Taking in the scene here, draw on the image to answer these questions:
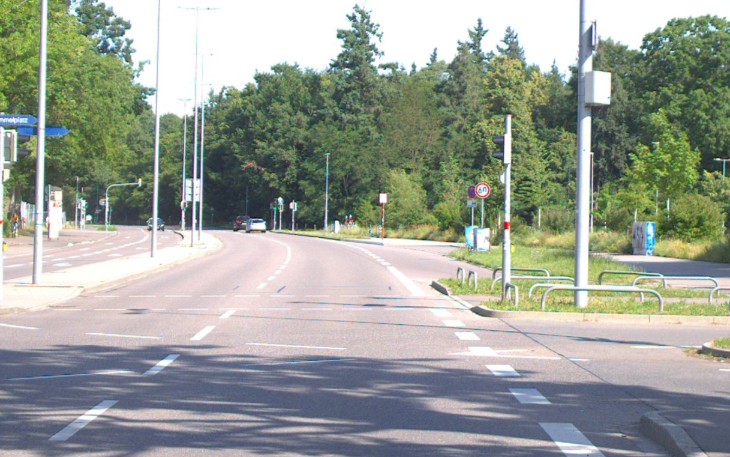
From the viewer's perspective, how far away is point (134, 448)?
525 inches

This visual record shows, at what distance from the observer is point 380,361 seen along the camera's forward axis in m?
21.6

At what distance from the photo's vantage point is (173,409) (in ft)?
52.9

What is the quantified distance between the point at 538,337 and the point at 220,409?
420 inches

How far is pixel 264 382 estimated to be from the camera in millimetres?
18802

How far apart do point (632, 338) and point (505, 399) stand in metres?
9.59

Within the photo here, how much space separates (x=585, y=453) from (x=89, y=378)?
6.98m

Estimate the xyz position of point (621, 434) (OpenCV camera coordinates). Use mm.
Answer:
(1851, 1473, 14776)

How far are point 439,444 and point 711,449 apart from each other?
1.89 m

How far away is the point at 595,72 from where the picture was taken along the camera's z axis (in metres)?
32.9

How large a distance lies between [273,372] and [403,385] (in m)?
1.99

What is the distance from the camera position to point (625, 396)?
17860mm

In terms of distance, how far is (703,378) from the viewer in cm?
2029

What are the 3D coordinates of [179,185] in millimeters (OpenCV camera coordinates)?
(-6750, -1533, 74720)

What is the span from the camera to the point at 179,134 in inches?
2949

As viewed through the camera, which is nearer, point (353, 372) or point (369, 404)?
point (369, 404)

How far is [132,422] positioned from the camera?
593 inches

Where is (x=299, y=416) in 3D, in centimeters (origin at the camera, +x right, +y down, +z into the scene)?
(-50, 143, 1572)

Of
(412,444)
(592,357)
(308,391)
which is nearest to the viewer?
(412,444)

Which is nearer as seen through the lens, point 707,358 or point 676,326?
point 707,358

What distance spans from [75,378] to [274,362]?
109 inches

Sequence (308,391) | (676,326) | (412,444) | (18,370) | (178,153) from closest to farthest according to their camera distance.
(412,444)
(308,391)
(18,370)
(676,326)
(178,153)

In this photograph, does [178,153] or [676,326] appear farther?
[178,153]
